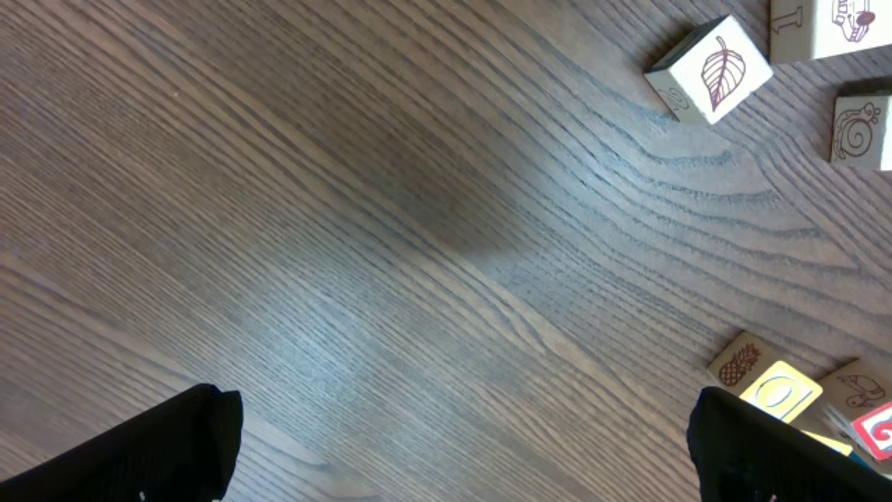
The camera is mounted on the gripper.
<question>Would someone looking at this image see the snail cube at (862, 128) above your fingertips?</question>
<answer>Yes.</answer>
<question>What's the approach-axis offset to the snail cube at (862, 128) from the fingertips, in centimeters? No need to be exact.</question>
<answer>12 centimeters.</answer>
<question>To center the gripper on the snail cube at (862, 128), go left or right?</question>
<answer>Right.</answer>
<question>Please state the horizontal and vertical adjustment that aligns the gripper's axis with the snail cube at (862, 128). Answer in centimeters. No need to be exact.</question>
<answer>Right: 18 centimeters and up: 4 centimeters.</answer>
